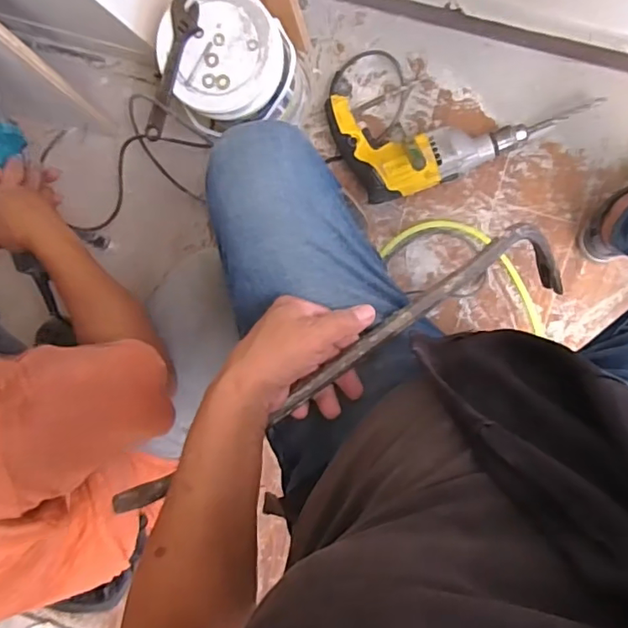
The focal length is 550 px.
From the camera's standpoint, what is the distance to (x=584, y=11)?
780mm

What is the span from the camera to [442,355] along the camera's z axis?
406mm

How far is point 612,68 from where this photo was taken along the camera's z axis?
0.846m

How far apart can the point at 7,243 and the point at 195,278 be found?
0.239m

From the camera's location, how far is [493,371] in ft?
1.159

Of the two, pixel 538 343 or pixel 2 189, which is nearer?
pixel 538 343

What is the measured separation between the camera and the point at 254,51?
2.593ft

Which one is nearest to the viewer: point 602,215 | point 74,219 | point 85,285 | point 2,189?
point 85,285

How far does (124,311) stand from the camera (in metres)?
0.650

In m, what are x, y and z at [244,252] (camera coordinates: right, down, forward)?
(-0.060, -0.054, 0.508)

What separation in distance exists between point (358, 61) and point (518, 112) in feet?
0.953

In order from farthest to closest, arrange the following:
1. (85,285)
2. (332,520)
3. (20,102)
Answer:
1. (20,102)
2. (85,285)
3. (332,520)

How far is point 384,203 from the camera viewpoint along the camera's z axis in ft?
3.151

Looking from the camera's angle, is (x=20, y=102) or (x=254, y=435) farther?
(x=20, y=102)

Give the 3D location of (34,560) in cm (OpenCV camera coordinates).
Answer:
(-25.9, 23.3, 53.4)

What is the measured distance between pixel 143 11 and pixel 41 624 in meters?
1.139

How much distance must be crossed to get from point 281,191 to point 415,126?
20.87 inches

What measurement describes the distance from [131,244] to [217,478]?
0.767m

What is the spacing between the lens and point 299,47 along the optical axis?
3.061ft

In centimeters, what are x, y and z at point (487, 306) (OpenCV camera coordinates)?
(31.0, -1.3, 93.9)

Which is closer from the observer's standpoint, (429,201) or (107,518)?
(107,518)

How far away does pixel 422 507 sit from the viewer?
29.0cm

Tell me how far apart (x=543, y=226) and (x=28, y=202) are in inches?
29.81
